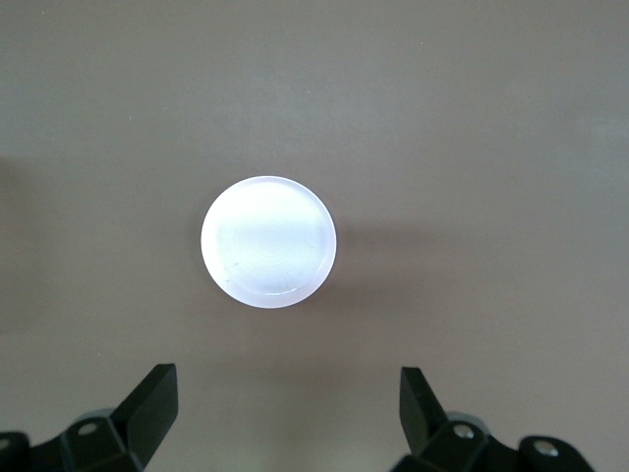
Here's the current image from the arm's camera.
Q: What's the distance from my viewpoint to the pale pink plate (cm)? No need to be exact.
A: 54 centimeters
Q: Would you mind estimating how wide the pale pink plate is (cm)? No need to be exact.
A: 19 centimeters
